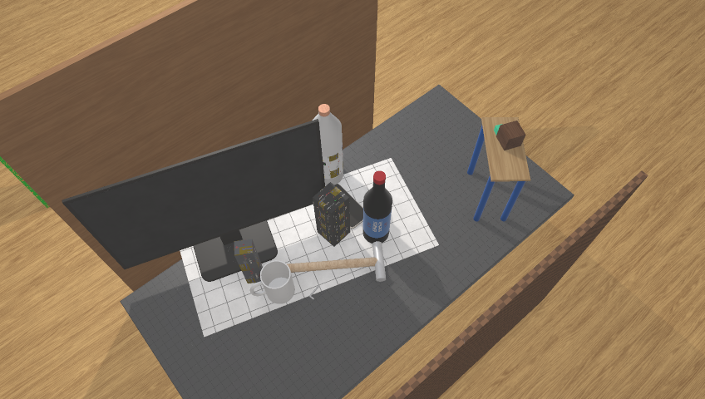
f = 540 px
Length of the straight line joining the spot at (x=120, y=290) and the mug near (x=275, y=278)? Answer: approximately 1.03 m
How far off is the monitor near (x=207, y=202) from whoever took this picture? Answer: approximately 1.33 m
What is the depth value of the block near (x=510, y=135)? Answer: approximately 1.39 m
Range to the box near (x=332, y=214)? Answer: approximately 1.39 m
